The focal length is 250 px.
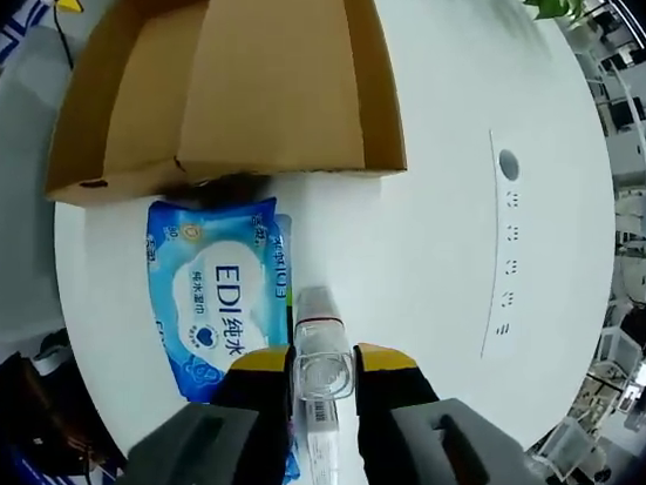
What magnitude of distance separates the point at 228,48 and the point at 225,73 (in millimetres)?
24

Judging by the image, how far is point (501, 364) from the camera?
251mm

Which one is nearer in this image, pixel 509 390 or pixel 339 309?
pixel 339 309

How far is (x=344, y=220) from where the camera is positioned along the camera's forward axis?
0.710 ft

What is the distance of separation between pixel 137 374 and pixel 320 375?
0.260 m

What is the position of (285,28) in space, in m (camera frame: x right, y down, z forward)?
(-0.032, -0.182, 0.151)

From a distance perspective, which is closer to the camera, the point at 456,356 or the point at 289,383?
the point at 289,383

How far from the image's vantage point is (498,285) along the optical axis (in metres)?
0.240

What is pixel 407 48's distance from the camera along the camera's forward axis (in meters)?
0.214

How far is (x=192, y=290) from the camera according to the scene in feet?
0.541

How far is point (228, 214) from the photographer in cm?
16.7

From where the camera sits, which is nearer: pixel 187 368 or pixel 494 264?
pixel 187 368

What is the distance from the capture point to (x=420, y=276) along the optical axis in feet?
0.745

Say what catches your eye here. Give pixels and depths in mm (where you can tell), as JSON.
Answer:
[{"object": "shoe box", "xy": [229, 72], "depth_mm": 130}, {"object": "clear bottle", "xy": [325, 374]}]

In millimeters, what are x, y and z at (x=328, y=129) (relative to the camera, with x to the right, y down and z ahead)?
(5, -90, 183)

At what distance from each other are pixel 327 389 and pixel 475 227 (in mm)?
227

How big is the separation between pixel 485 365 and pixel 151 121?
42.3 centimetres

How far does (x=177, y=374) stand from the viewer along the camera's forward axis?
0.549 feet
